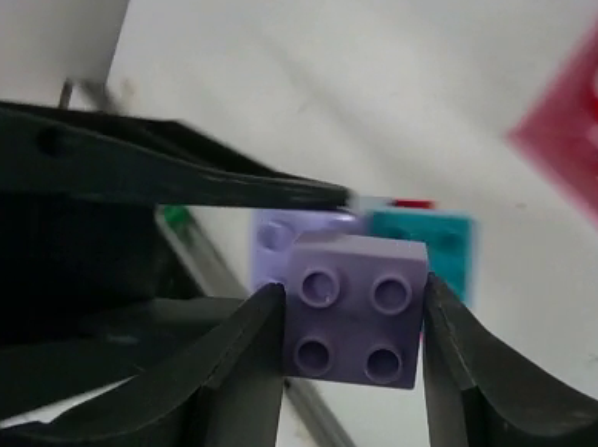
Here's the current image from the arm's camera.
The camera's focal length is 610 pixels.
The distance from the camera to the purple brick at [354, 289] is 0.135 metres.
